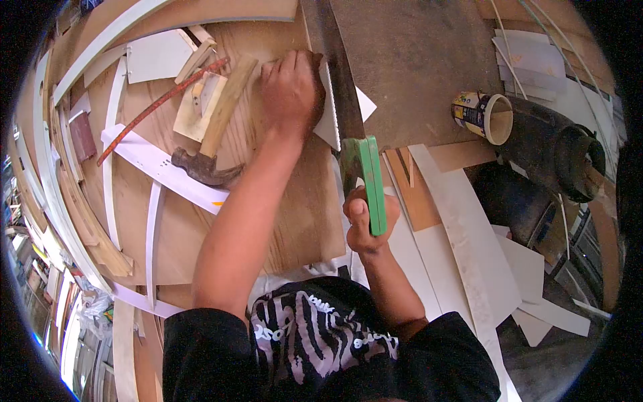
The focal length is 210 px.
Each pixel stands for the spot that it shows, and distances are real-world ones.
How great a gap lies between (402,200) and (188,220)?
40.99 inches

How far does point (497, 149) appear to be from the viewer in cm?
101.8

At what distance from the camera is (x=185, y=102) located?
253mm

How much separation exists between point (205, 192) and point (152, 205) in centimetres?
12.4

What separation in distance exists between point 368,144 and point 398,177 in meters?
1.02

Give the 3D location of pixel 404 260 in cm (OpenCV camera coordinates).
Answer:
(45.2, 35.2, 98.3)

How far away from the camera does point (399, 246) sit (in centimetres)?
102.3

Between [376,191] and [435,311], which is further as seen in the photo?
[435,311]

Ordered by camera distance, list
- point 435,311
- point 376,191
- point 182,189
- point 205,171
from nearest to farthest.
point 376,191 < point 182,189 < point 205,171 < point 435,311

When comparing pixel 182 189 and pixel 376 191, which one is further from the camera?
pixel 182 189

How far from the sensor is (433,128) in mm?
1152

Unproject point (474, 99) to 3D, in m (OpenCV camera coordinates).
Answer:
(0.950, -0.573, 0.891)

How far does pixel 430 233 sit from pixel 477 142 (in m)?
0.77

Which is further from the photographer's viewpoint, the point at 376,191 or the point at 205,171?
the point at 205,171

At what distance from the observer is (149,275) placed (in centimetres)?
36.1

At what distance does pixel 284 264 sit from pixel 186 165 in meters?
0.31

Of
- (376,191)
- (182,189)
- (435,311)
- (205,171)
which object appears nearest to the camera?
(376,191)

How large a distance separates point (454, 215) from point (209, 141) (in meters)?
1.19

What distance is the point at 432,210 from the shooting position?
1028 millimetres

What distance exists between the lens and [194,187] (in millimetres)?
292

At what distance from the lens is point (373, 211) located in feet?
0.79

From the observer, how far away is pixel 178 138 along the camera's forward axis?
0.944 ft

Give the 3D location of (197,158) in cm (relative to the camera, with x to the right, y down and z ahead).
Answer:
(-20.3, -5.8, 29.6)
